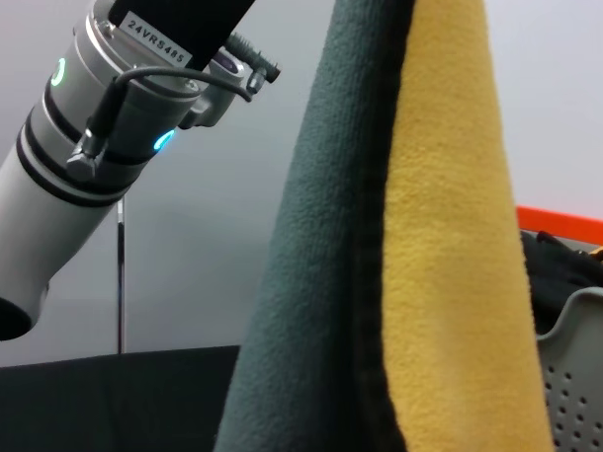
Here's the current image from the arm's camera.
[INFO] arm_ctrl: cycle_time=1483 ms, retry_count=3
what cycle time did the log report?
1483 ms
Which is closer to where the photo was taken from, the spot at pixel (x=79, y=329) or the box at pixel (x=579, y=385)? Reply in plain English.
The box at pixel (x=579, y=385) is nearer the lens.
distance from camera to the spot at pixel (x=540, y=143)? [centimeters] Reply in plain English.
Close to 62.4 centimeters.
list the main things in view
robot arm, two-tone cloth, perforated grey bin, dark surface, pale wall
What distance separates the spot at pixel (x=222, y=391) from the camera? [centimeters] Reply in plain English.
The spot at pixel (x=222, y=391) sits about 56.3 centimeters away.
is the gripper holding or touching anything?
can't see the gripper's grip; a cloth hangs right in front of the camera
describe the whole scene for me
A fabric piece, dark grey-green on one side and yellow on the other, hangs close to the camera and fills much of the view. A white and silver robot arm with lit indicators is at the upper left, in front of a pale wall. A dark surface runs along the bottom left, and a grey perforated bin with dark material near it is on the right.
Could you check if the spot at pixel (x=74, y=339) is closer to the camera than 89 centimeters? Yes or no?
yes
